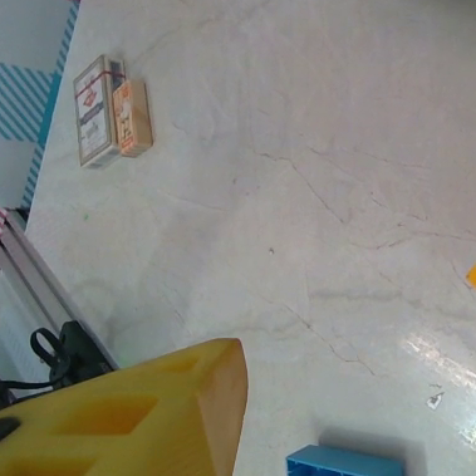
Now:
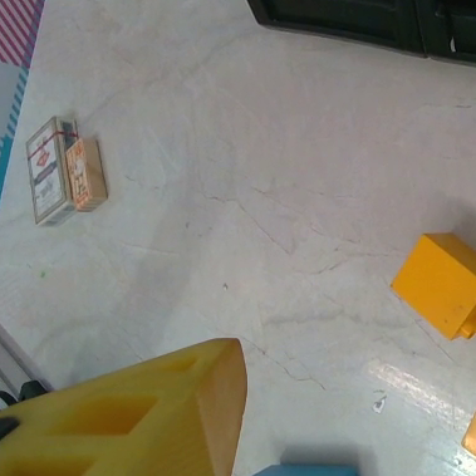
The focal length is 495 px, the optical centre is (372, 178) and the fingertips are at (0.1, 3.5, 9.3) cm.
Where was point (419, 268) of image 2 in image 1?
out of view
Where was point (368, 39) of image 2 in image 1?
out of view
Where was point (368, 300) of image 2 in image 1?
[432, 285]
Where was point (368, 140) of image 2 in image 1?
[446, 104]
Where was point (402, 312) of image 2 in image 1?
[471, 303]
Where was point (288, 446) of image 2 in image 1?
[328, 427]
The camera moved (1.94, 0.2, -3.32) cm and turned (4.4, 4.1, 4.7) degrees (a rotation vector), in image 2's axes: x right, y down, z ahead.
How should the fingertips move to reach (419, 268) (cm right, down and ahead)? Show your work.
In image 1: out of view, so can't triangulate
Depth by eye ≈ 22.8 cm
Right of the camera = (x − centre x) × depth ÷ focal length = (419 − 372) × 22.8 ÷ 495 = 2.2 cm
Down from the camera = (y − centre y) × depth ÷ focal length = (268 − 178) × 22.8 ÷ 495 = 4.1 cm
From the fingertips = (right, down, depth) − fingertips = (2.2, 4.1, 22.8) − (0.1, 3.5, 9.3) = (2.1, 0.6, 13.5) cm
Between the fingers? no
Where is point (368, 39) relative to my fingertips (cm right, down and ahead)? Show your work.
In image 1: out of view, so can't triangulate
Depth by eye ≈ 25.5 cm
Right of the camera = (x − centre x) × depth ÷ focal length = (368 − 372) × 25.5 ÷ 495 = -0.2 cm
Down from the camera = (y − centre y) × depth ÷ focal length = (39 − 178) × 25.5 ÷ 495 = -7.2 cm
From the fingertips = (right, down, depth) − fingertips = (-0.2, -7.2, 25.5) − (0.1, 3.5, 9.3) = (-0.3, -10.7, 16.2) cm
Between the fingers? no
